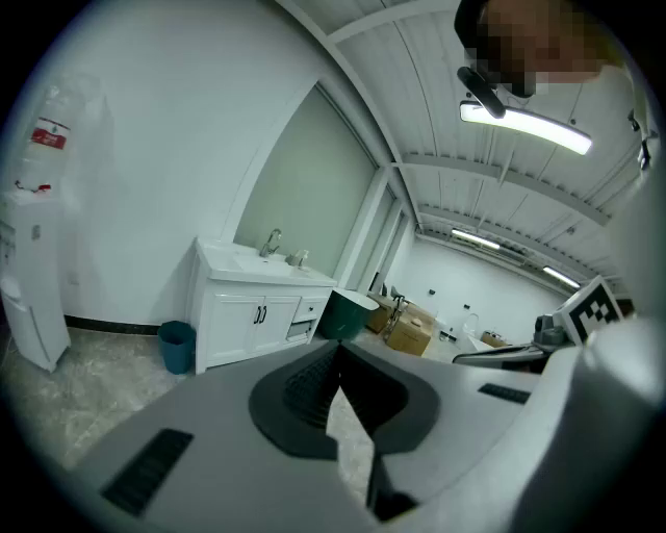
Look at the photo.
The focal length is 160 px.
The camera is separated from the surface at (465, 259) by 3950 mm.
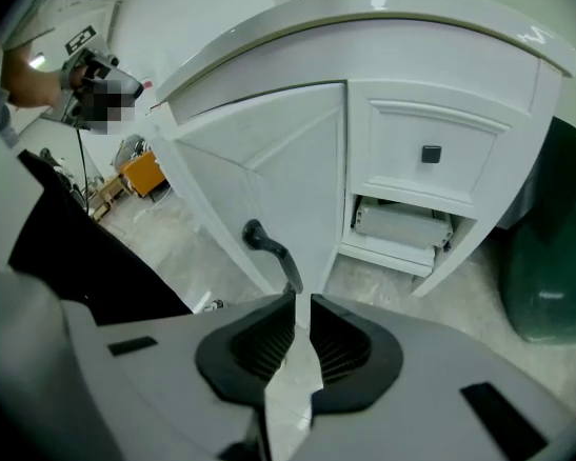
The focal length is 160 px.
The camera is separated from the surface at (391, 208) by 337 mm.
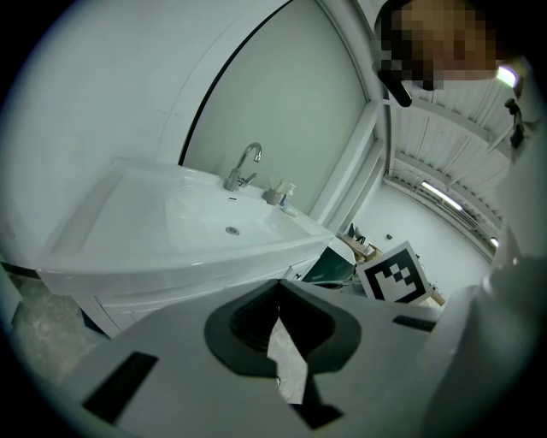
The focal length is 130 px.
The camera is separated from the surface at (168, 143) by 381 mm.
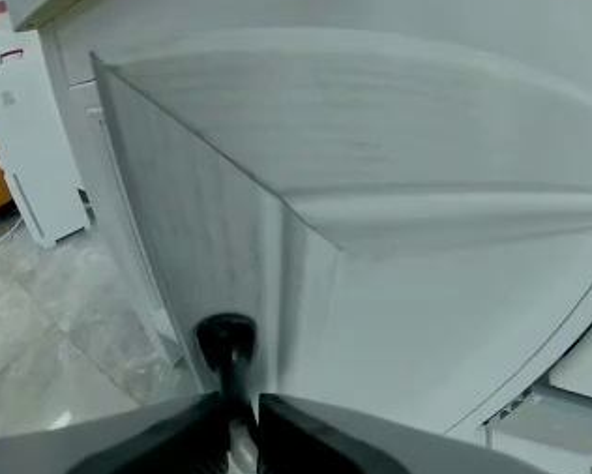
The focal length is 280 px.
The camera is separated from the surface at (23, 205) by 905 mm.
